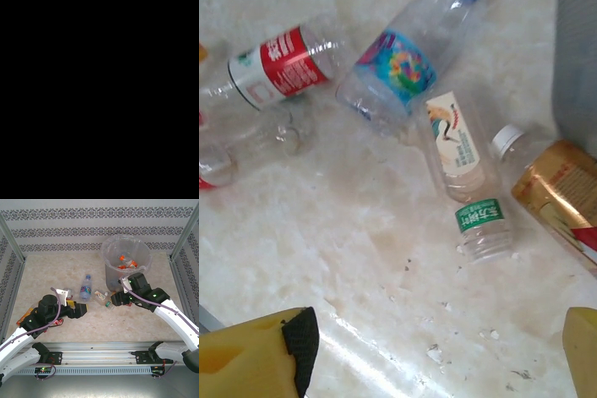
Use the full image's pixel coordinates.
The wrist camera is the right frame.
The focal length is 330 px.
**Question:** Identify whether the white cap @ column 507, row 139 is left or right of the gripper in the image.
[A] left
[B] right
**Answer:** B

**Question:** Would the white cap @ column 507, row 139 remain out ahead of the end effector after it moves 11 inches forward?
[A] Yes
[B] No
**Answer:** B

